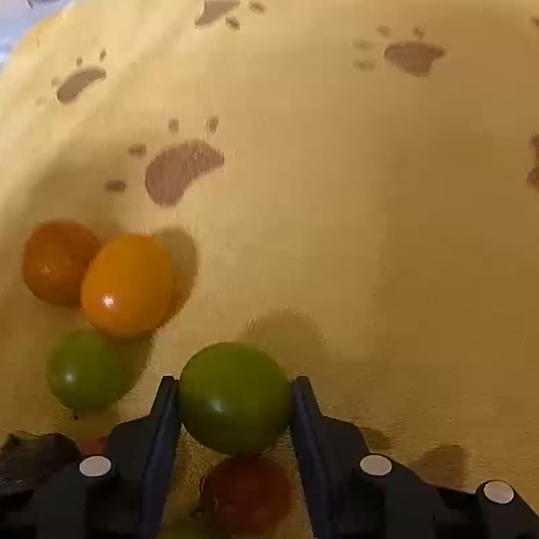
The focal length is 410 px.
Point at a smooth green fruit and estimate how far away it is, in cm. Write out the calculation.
Position in the image: (234, 390)
Opposite edges: (235, 343), (235, 455)
Apparent size = 455 − 343 = 112 px
Real size ≈ 3.2 cm
Distance = focal length × real size / apparent size = 410 × 3.2 / 112 = 11.7 cm
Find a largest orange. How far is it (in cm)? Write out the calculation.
Position in the image: (126, 293)
Opposite edges: (115, 337), (140, 235)
Apparent size = √((140 − 115)² + (337 − 235)²) = 105 px
Real size ≈ 3.9 cm
Distance = focal length × real size / apparent size = 410 × 3.9 / 105 = 15.2 cm
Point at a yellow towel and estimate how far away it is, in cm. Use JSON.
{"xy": [490, 211], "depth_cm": 14.3}
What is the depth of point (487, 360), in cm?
11.8
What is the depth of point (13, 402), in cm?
15.3
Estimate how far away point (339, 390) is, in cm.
12.9
